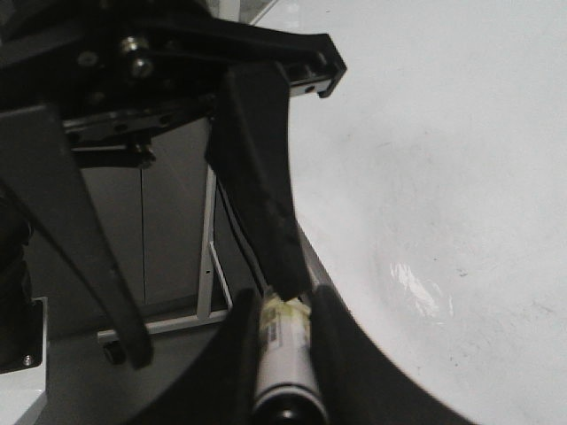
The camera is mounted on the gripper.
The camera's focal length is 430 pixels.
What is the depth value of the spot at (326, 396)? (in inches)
3.1 in
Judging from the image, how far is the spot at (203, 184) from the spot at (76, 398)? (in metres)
0.723 m
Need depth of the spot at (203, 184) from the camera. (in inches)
39.3 in
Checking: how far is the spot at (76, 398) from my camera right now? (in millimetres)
1199 mm
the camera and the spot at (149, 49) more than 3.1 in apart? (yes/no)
yes
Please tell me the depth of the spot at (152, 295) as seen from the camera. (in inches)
48.9 in
